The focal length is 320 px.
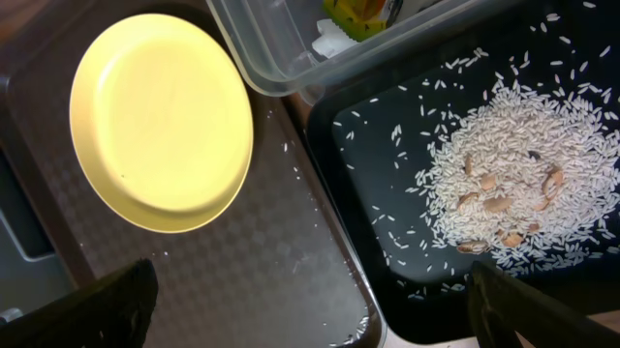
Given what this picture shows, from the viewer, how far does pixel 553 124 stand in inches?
8.13

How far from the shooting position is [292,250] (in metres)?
0.274

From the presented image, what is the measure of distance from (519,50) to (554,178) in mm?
89

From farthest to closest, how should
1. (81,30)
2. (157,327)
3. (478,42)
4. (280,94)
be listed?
(157,327) → (81,30) → (478,42) → (280,94)

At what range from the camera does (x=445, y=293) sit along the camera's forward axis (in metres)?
0.245

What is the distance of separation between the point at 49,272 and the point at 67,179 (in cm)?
10.2

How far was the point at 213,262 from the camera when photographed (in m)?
0.298

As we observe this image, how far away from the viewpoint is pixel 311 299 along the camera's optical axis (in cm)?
27.7

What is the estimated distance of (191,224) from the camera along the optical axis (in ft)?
0.943

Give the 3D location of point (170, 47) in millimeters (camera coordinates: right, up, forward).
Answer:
(-117, 108, 269)

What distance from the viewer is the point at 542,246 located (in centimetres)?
22.2

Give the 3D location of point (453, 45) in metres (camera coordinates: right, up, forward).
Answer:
(0.101, 0.087, 0.215)

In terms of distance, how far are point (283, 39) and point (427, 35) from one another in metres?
0.105

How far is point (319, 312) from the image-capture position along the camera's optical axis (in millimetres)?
278

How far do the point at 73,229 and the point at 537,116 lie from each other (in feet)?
1.445

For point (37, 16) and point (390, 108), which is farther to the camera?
point (37, 16)

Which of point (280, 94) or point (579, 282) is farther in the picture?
point (579, 282)

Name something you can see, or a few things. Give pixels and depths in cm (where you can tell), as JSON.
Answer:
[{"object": "black tray", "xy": [388, 271], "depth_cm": 25.4}, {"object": "white tissue", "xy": [333, 39], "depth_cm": 19.9}, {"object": "green-and-orange wrapper", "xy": [363, 12]}]
